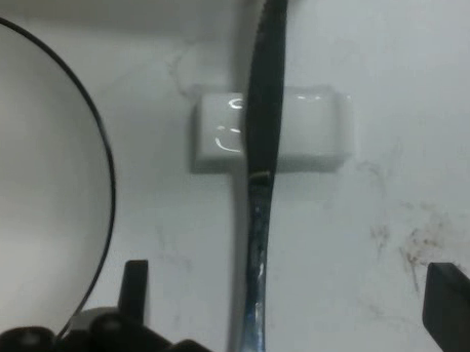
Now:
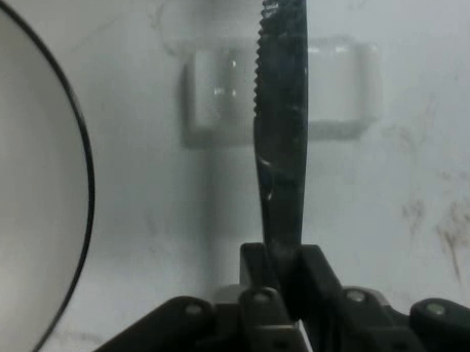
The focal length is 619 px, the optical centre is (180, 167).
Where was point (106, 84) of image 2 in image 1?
[129, 119]
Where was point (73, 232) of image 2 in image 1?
[97, 237]
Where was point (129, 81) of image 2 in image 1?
[149, 117]
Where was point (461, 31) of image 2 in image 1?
[424, 86]
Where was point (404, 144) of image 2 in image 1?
[374, 177]
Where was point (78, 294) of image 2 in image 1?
[98, 289]
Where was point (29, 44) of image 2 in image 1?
[70, 85]
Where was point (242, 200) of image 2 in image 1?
[237, 218]
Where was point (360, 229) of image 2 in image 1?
[335, 247]
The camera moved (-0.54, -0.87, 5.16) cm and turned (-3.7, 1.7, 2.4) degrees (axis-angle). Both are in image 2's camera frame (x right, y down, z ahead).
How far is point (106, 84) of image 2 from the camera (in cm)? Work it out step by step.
In image 1: (129, 119)
Lens distortion: small
Without the rotation = (129, 119) rotated by (3.7, -1.7, -2.4) degrees = (107, 81)
Disparity in y = 81 - 84 = -3 px, too small to triangulate
Estimated depth ~ 24.4 cm
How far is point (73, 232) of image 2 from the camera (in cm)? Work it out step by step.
In image 1: (97, 237)
Lens distortion: small
Without the rotation = (97, 237) rotated by (3.7, -1.7, -2.4) degrees = (81, 201)
Disparity in y = 201 - 232 = -31 px
Pixels from centre = 201 - 167 = 34 px
Depth = (focal length * move down - pixels from centre * move ahead) / disparity = (619 * (-0.87) - 34 * 5.16) / (-31) = (-538.53 - 175.44) / (-31) = -713.97 / (-31) = 23.0 cm
